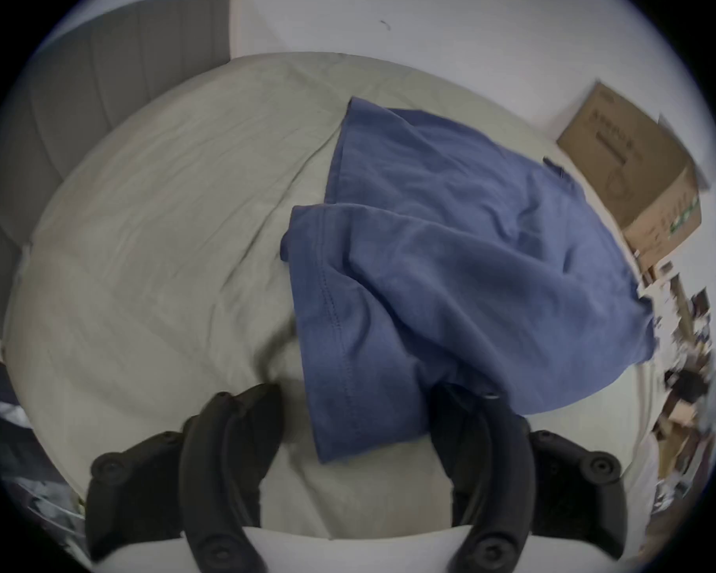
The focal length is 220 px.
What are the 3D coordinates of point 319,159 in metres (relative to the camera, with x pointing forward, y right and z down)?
(0.166, -0.031, -0.106)

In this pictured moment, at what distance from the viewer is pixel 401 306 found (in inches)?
5.65

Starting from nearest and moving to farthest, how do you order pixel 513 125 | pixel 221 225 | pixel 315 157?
1. pixel 221 225
2. pixel 315 157
3. pixel 513 125

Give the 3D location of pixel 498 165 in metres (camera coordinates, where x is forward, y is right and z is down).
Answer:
(0.262, 0.211, -0.182)

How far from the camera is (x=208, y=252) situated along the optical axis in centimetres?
11.6

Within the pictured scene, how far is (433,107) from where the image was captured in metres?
0.285

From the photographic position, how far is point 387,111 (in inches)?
9.18

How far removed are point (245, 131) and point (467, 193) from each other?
9.60 inches

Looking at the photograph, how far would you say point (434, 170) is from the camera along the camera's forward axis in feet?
0.738

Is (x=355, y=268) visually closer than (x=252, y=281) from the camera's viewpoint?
No

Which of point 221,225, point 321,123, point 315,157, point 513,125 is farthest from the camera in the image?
point 513,125

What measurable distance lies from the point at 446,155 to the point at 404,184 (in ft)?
0.326

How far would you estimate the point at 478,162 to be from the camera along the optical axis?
25.2cm

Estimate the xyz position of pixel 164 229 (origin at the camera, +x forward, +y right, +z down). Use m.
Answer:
(0.117, -0.137, -0.042)

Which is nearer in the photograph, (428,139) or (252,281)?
(252,281)

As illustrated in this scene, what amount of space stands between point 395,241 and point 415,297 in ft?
0.146

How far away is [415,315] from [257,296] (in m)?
0.096

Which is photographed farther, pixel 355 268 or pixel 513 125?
pixel 513 125

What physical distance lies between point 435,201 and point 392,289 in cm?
11.4

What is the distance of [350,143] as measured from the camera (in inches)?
7.20

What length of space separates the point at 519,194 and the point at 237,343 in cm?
35.7

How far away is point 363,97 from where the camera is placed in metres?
0.250

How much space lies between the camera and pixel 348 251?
154 millimetres
